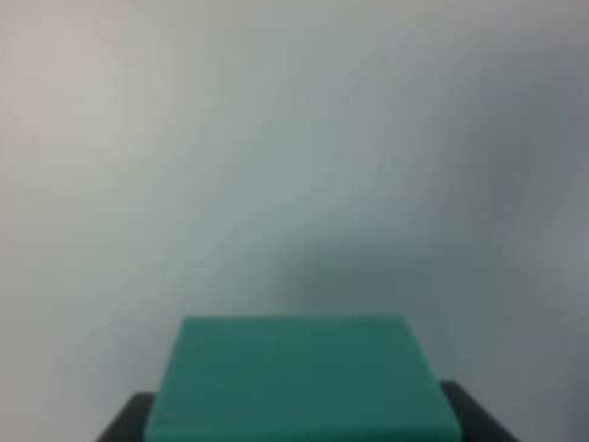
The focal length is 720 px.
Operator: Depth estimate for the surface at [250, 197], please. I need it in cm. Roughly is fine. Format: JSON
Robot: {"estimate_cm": 19}
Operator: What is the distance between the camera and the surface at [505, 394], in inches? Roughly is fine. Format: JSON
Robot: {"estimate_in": 8}
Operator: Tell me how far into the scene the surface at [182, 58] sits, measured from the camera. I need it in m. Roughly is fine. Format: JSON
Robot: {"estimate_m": 0.18}
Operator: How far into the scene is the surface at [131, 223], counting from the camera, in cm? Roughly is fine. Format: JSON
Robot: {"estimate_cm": 19}
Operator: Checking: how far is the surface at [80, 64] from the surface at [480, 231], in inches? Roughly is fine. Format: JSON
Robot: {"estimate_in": 4}
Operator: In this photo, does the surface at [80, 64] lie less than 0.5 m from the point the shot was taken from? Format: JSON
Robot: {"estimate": true}
